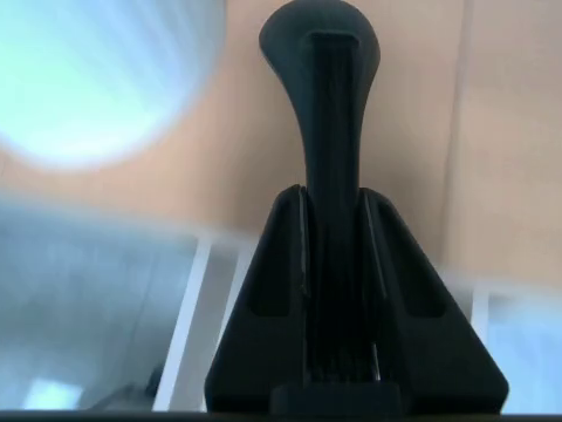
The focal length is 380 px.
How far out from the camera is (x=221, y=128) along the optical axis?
206 mm

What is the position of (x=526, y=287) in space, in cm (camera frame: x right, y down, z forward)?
(11.1, 3.5, 16.7)

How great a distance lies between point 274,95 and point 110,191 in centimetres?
10.1

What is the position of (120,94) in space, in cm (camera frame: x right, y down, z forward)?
(-8.3, -6.1, 20.4)

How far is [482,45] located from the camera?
0.199 meters

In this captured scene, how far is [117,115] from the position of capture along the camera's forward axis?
20.6 cm

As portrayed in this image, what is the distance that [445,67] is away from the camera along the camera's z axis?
0.198 metres

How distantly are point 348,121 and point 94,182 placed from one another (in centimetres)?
14.8

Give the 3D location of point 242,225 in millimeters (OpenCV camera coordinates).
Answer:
(-18, 7, 191)

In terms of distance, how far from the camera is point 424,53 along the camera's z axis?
202mm

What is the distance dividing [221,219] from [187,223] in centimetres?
1.8

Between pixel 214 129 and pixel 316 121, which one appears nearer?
pixel 316 121

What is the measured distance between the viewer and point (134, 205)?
202 millimetres

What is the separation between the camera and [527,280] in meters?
0.166

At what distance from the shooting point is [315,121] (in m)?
0.124

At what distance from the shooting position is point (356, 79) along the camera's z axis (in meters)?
0.130

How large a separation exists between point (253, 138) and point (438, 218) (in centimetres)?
10.1

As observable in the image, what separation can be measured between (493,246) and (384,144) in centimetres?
7.0

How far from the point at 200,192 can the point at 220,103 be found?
5.1 cm

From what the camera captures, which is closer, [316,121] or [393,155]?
[316,121]

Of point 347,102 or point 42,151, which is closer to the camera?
point 347,102
